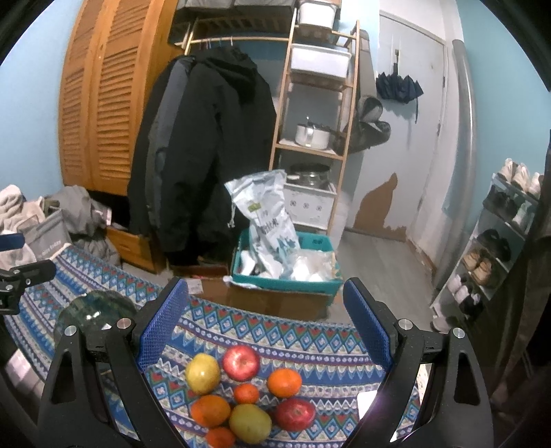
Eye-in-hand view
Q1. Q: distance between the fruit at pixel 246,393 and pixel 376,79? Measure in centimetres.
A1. 179.5cm

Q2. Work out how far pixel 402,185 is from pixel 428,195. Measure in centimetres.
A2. 26.7cm

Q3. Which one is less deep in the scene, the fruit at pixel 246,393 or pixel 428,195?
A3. the fruit at pixel 246,393

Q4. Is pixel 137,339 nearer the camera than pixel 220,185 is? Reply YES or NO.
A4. YES

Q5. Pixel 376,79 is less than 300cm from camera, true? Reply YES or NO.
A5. YES

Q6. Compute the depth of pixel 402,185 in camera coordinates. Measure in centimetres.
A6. 148.7cm

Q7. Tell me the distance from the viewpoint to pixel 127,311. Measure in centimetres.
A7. 39.6cm

